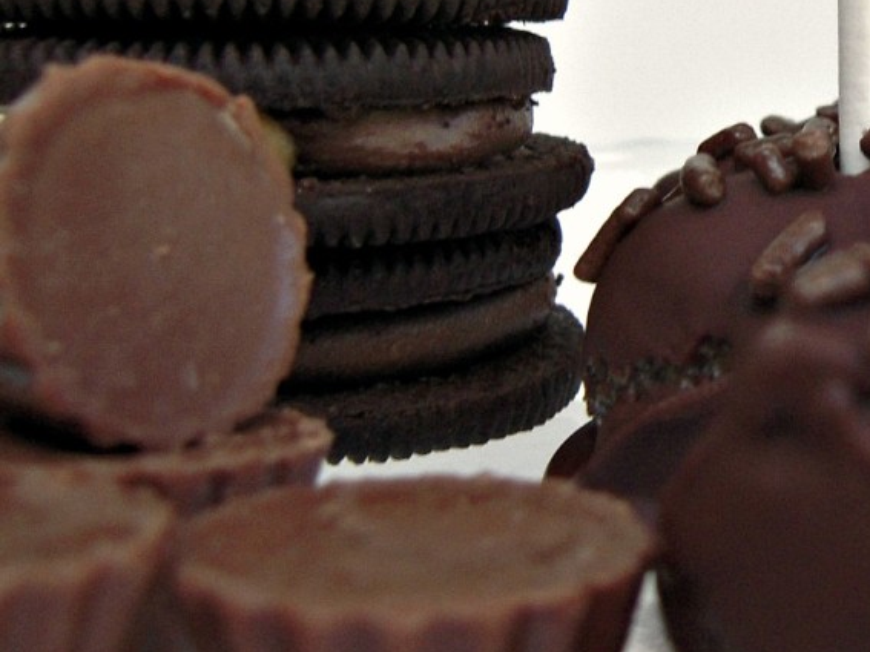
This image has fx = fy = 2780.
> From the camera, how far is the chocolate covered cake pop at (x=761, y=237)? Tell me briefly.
Estimated at 0.172 m.
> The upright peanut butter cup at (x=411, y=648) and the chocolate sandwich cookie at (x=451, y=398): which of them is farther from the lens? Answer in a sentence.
The chocolate sandwich cookie is deeper.
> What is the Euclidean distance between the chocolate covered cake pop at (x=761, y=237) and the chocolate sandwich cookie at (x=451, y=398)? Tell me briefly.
Somewhere around 0.036 m.
